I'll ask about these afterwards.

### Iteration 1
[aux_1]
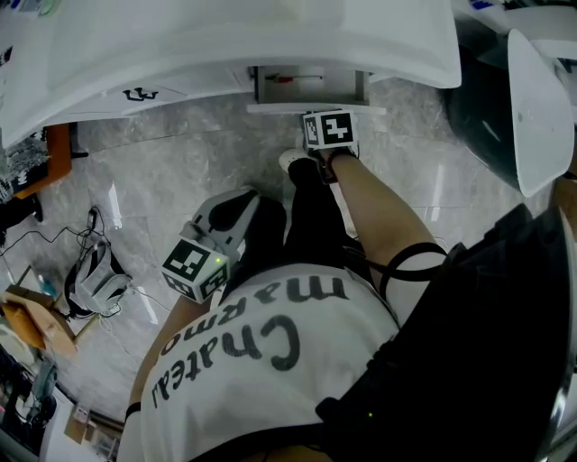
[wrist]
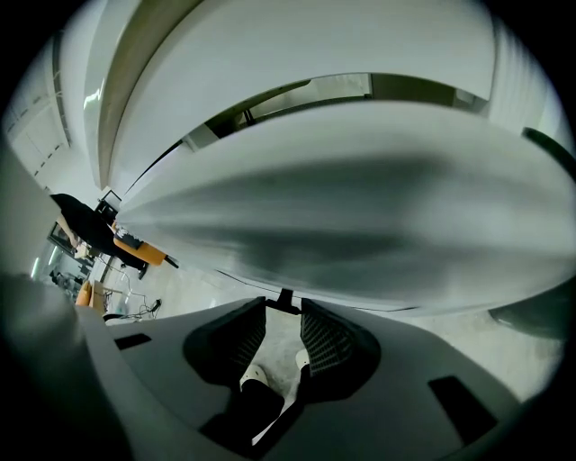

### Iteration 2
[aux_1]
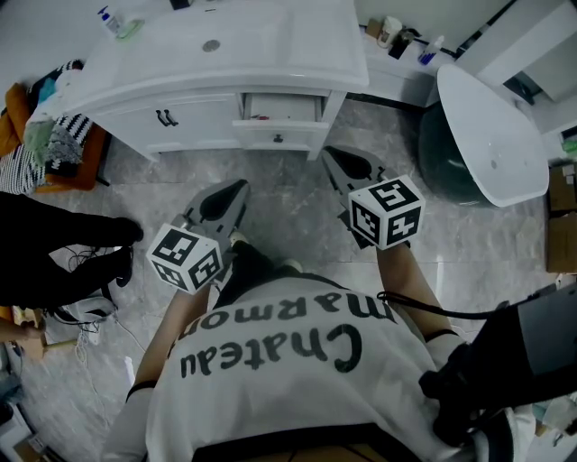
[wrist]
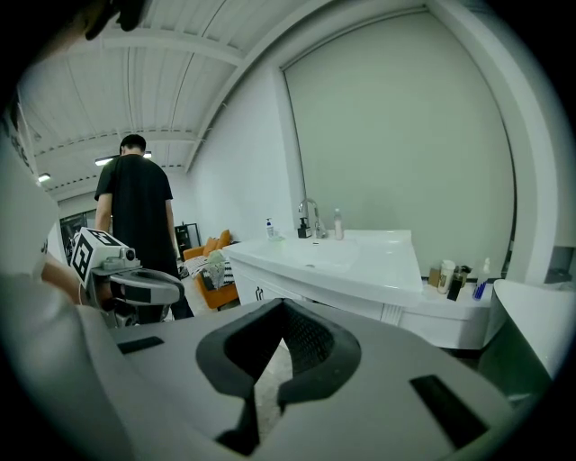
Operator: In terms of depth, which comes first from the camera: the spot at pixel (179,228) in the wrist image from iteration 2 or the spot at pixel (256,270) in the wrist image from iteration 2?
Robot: The spot at pixel (256,270) in the wrist image from iteration 2 is the nearer one.
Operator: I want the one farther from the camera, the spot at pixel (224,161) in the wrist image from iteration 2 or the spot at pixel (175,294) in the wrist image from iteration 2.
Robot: the spot at pixel (224,161) in the wrist image from iteration 2
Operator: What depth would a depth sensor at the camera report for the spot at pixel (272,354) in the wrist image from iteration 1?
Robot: It's roughly 48.9cm from the lens.
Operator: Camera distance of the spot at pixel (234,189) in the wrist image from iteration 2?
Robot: Estimated at 167.0cm.
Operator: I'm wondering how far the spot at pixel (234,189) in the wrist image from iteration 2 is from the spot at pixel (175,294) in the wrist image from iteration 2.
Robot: Just about 174.2cm.
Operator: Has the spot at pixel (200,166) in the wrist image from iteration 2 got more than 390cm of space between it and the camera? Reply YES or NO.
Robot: NO
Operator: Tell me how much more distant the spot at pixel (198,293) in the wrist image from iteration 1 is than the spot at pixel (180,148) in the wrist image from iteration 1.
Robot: It's 64.3cm deeper.
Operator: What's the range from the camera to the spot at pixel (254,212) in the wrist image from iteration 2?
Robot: Maybe 145.8cm.
